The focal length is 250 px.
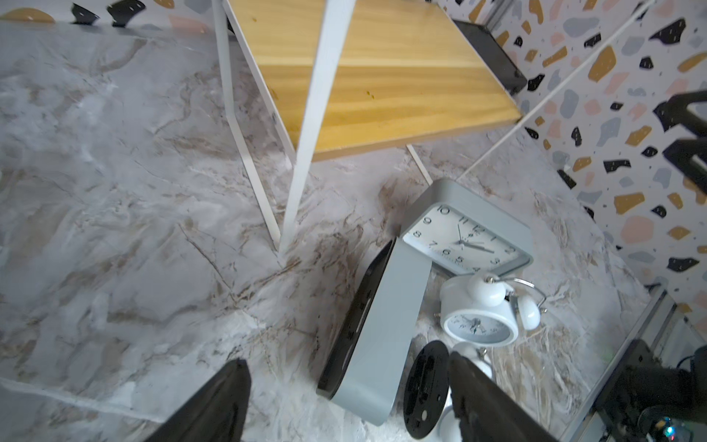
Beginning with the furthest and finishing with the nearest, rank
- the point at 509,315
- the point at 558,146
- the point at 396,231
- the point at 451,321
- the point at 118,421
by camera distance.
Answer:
the point at 558,146 → the point at 396,231 → the point at 451,321 → the point at 509,315 → the point at 118,421

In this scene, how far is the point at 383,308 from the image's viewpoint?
20.1 cm

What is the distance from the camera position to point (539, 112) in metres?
0.652

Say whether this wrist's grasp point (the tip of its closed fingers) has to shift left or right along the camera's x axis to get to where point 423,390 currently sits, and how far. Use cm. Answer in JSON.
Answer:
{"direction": "right", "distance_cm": 7.3}

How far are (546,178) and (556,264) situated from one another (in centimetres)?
21.6

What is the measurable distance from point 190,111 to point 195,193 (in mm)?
121

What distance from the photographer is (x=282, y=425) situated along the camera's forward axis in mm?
230

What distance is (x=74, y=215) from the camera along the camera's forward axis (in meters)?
0.240

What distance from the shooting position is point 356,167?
1.275 ft

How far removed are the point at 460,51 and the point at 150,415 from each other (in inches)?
18.44

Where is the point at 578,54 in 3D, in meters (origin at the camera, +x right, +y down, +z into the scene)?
(0.523, -0.375, 0.566)

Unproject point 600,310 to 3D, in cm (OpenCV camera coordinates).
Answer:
(45.8, 13.7, 45.1)

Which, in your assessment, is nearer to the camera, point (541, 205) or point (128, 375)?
point (128, 375)

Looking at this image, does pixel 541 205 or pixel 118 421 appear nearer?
pixel 118 421

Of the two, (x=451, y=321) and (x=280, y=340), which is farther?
(x=451, y=321)

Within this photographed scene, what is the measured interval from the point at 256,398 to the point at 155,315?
0.119 m

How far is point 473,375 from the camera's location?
0.078 m

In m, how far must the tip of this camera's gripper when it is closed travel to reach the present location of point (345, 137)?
0.139

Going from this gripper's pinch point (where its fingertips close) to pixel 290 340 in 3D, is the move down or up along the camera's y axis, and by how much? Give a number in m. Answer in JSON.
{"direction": "down", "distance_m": 0.058}

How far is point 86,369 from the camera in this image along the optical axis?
0.202m

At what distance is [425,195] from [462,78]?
126 mm

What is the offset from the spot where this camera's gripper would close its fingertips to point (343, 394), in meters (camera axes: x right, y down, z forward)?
(-0.005, 0.057, 0.077)

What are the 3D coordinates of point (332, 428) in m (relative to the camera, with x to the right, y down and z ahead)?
(-0.016, 0.182, 0.243)

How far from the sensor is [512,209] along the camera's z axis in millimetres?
481

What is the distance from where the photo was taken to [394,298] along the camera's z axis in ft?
0.680

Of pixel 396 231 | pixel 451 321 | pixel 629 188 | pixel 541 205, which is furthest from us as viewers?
pixel 629 188

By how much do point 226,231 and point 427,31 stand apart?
0.320 m
